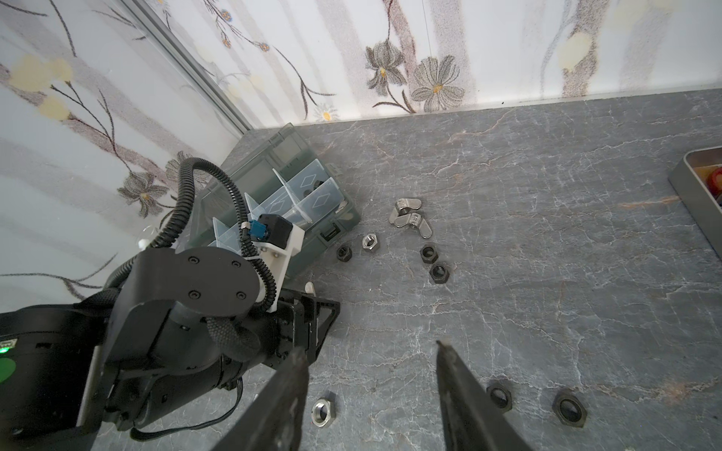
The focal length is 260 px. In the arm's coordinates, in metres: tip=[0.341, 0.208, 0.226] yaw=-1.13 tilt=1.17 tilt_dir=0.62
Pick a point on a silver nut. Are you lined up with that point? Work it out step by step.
Silver nut: at (323, 410)
Spot straight below the gripper: (453, 403)
Offset right in the picture ≈ -0.145 m
Offset up in the picture ≈ -0.001 m
Picture right, in the arm's axes = (cos(yaw), sin(yaw)) = (cos(-1.13), sin(-1.13)) = (0.427, -0.904)
Picture up, in the arm's axes = (-sin(yaw), cos(yaw)) = (0.904, 0.427)
Move = offset right × picture right + offset up × picture up = -0.145 × (0.427, -0.904) + (-0.001) × (0.904, 0.427) = (-0.063, 0.131) m
Target = tip + move = (0.341, 0.208) + (-0.063, 0.131) = (0.278, 0.339) m
Distance to move = √((-0.063)² + 0.131²) = 0.145 m
Lined up (within 0.02 m)? 0.145 ≥ 0.02, so no
